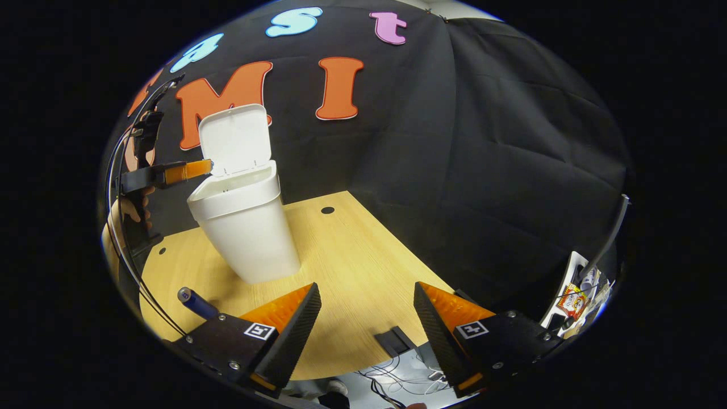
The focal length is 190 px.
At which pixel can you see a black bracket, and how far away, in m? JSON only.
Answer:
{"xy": [395, 341], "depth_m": 0.254}

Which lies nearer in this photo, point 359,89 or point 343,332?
point 343,332

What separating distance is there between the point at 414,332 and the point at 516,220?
1.854 feet

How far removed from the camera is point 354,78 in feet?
1.620

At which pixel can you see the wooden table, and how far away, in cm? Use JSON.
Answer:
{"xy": [351, 256], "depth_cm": 49.0}

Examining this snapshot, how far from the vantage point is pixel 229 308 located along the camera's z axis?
28.9cm

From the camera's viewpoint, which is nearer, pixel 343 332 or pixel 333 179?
pixel 343 332

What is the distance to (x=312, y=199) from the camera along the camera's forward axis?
0.834 metres

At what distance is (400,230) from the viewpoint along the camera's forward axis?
0.964 m

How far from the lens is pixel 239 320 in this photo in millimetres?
65

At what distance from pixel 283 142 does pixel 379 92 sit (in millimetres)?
423

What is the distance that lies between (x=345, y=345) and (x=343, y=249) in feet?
1.014

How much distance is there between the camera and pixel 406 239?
96.9cm

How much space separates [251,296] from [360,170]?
68.3cm

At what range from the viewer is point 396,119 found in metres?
0.672

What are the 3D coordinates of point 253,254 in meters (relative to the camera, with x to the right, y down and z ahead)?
(-0.244, 0.111, 0.336)

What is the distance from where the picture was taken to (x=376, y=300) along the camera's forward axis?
0.355 m

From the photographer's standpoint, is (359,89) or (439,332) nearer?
(439,332)

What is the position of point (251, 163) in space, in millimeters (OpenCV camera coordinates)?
(-305, -142, 409)

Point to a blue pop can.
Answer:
[196,303]
